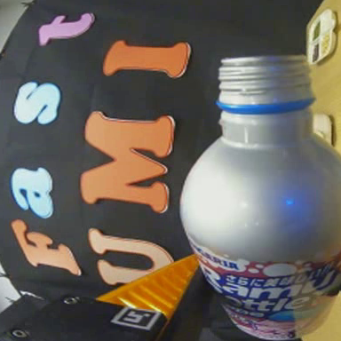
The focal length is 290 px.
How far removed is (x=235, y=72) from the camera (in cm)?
7.8

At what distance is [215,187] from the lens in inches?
3.37

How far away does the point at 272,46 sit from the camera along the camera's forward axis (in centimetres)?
59.7

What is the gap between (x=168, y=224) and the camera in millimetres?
733

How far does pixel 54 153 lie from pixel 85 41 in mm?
342

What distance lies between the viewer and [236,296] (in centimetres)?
10.1

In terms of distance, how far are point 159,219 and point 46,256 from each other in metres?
0.415

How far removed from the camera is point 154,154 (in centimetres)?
70.2

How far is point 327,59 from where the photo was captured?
1.204 ft

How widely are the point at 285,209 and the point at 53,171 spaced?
777mm

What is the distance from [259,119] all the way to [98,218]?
2.422 ft

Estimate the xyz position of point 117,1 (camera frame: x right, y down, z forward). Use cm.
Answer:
(-18.1, -49.4, 64.5)

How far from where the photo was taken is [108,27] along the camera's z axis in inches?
26.20

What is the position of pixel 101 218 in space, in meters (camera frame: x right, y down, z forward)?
(-0.190, 0.143, 0.760)

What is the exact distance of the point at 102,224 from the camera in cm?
76.3

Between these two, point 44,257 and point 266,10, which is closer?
point 266,10

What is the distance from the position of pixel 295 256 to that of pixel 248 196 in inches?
1.00

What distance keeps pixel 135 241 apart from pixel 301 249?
2.342 ft

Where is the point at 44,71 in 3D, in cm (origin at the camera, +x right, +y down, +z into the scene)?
(-37.8, -29.6, 72.4)
